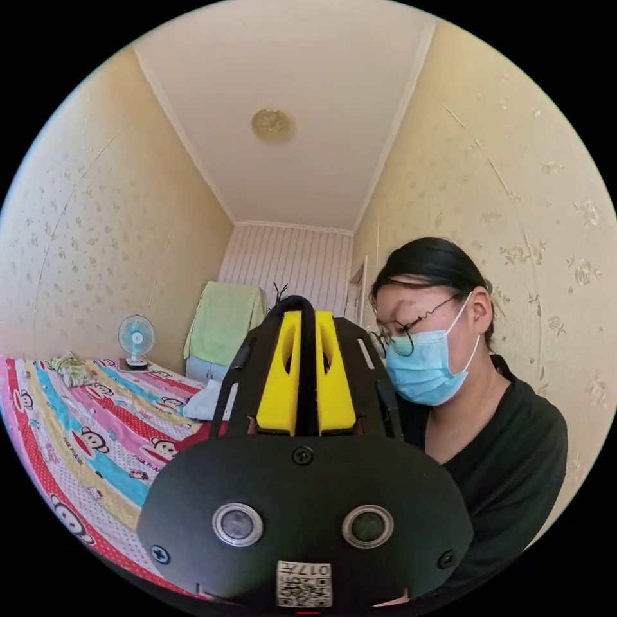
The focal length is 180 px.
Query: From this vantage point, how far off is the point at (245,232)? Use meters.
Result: 2.567 m
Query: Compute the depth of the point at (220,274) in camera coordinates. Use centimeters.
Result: 246.1 cm
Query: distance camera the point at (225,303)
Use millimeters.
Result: 2190 mm
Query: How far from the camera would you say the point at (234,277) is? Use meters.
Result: 2.467 m
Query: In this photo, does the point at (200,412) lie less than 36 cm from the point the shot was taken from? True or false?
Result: False
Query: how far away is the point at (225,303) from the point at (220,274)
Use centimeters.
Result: 58.0 cm
